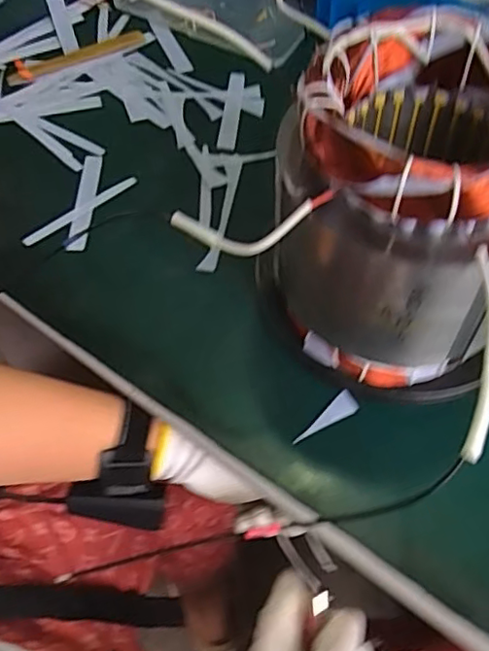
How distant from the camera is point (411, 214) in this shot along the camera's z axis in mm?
262

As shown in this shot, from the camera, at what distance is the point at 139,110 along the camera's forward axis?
546 mm

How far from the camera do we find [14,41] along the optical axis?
0.580 m

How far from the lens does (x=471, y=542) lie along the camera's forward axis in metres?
0.329

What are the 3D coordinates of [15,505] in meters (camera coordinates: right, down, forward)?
(-0.204, 0.164, 0.543)

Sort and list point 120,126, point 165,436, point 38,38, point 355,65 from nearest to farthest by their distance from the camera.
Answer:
point 355,65, point 165,436, point 120,126, point 38,38

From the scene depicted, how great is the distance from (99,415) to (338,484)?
15.9 cm

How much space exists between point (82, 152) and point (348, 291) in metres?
0.267

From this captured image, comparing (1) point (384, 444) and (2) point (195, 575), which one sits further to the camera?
(2) point (195, 575)

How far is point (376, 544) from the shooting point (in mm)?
329

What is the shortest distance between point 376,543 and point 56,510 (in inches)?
12.89

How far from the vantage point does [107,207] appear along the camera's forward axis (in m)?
0.470

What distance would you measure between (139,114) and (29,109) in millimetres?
92

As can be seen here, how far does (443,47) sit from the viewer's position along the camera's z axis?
31.6 cm

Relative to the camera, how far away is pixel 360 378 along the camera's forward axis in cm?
36.6

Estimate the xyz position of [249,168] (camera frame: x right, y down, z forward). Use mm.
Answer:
(6, -129, 511)

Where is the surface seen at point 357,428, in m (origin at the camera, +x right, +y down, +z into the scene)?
(0.072, 0.066, 0.368)

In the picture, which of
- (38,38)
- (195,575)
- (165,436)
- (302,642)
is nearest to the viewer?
(302,642)

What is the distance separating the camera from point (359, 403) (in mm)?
377

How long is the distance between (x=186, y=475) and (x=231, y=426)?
2.62 inches

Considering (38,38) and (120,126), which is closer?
(120,126)

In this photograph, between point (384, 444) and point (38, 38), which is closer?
point (384, 444)

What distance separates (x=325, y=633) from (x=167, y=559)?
481 millimetres
